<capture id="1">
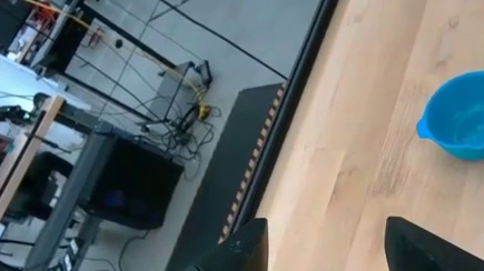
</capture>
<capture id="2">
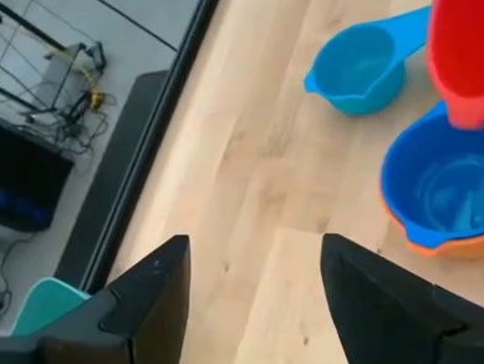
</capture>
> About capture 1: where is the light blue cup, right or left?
Right
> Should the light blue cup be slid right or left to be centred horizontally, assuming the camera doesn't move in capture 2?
Left
